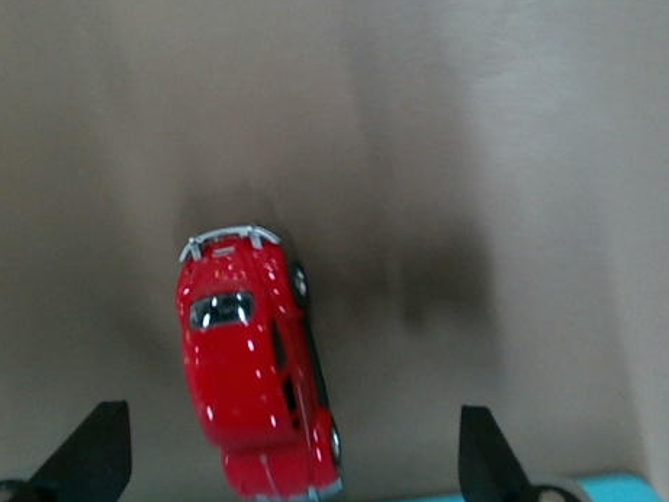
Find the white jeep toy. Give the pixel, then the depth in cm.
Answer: I don't see the white jeep toy anywhere in the frame.
